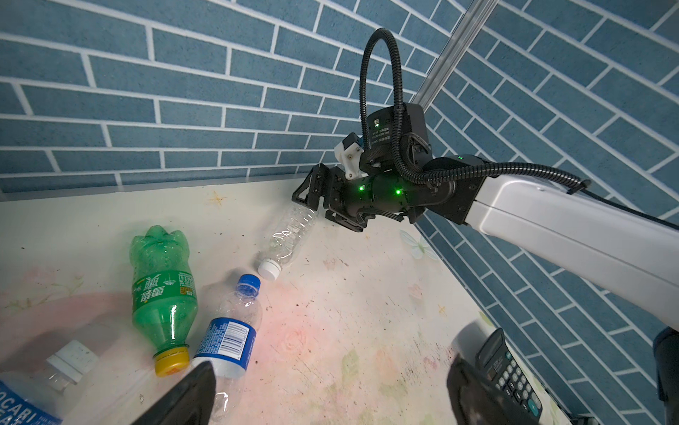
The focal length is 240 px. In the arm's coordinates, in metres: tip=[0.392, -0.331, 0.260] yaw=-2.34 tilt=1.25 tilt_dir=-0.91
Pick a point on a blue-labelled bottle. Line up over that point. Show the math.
Blue-labelled bottle: pixel (225, 338)
Going straight down, the gripper lands: below the image
Gap right in the image ≈ -0.038 m
Gap up in the image ≈ 0.075 m
Image right, in the arm's axes = (cos(yaw), sin(yaw)) = (cos(-2.34), sin(-2.34)) = (-0.696, -0.718)
Image up, in the arm's axes = (-sin(yaw), cos(yaw)) = (0.718, -0.696)
Move = gap right × image right + gap up × image up = -0.038 × (-0.696, -0.718) + 0.075 × (0.718, -0.696) = (0.080, -0.025) m
Goal = tip + move = (0.392, -0.331) + (0.080, -0.025) = (0.472, -0.356) m
Distance to move = √(0.080² + (-0.025)²) = 0.084 m
Lined up to begin with (within 0.02 m)? 0.084 ≥ 0.02, so no
